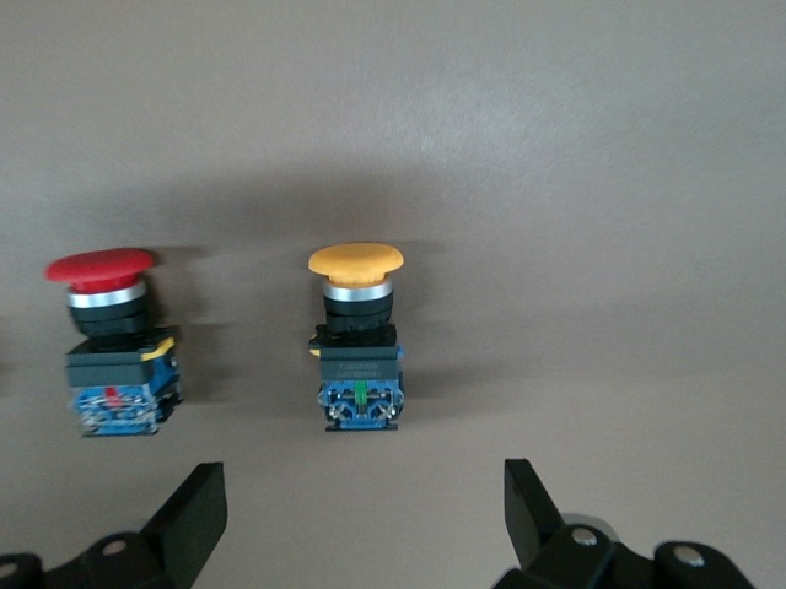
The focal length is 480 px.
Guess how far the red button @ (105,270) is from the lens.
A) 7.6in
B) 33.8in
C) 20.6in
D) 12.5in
A

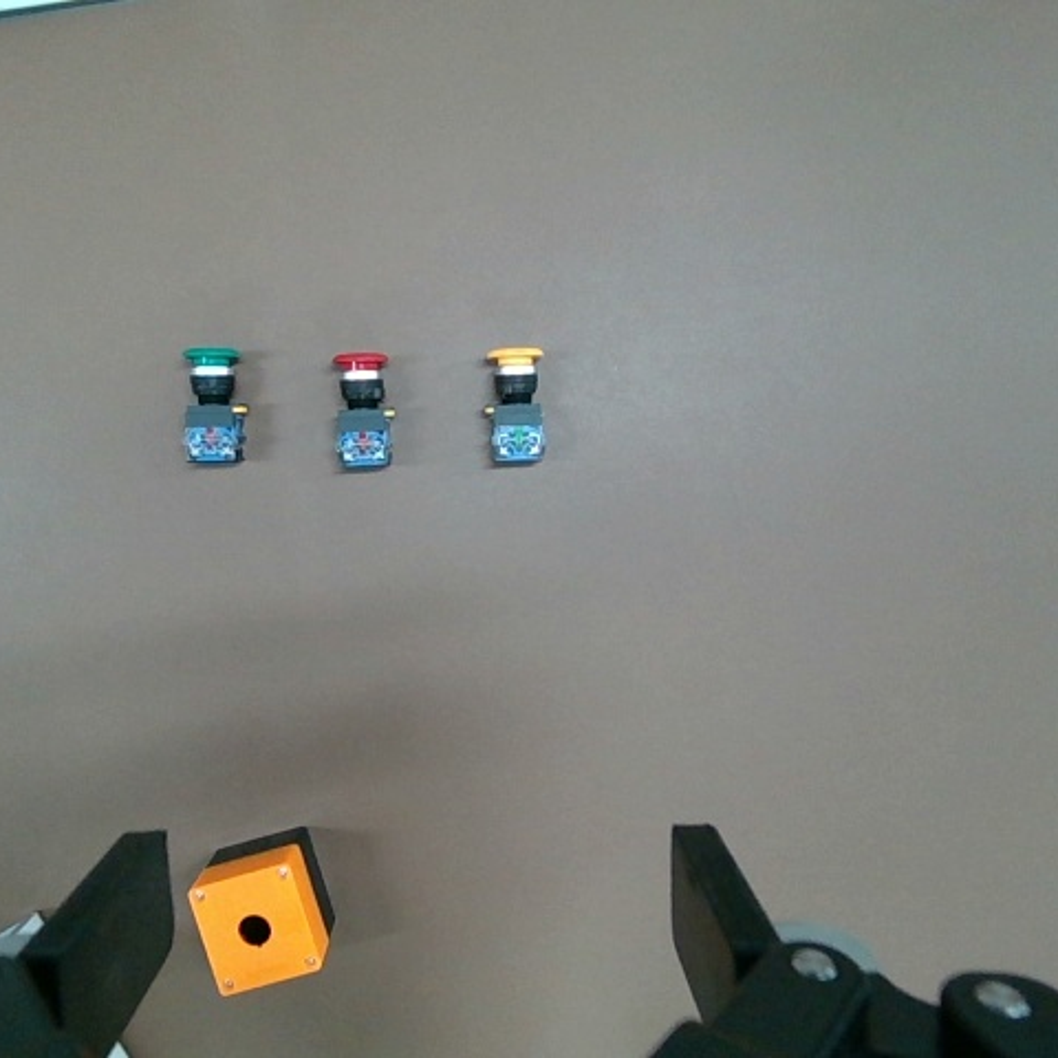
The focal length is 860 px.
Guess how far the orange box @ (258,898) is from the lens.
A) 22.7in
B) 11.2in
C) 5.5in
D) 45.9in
A

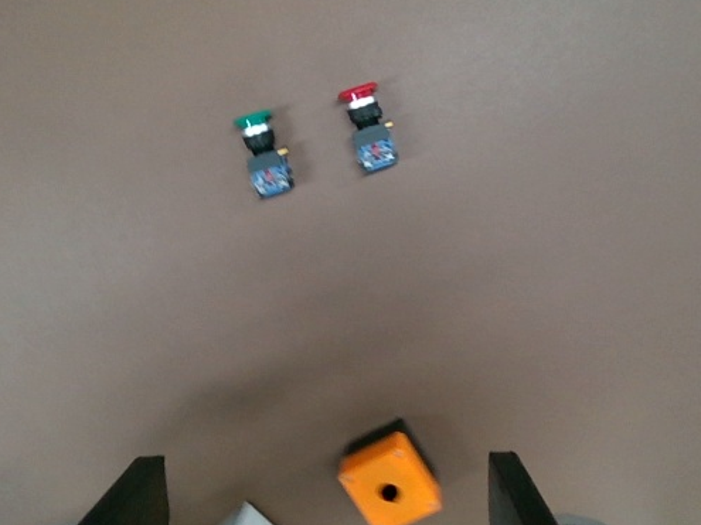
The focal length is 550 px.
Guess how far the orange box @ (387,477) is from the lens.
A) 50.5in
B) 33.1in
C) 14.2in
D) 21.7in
D

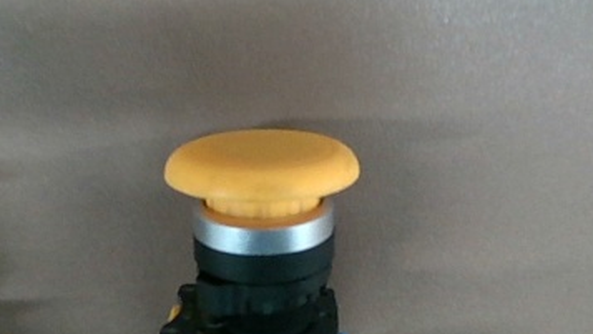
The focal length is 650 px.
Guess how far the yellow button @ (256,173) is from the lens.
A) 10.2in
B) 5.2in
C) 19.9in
B

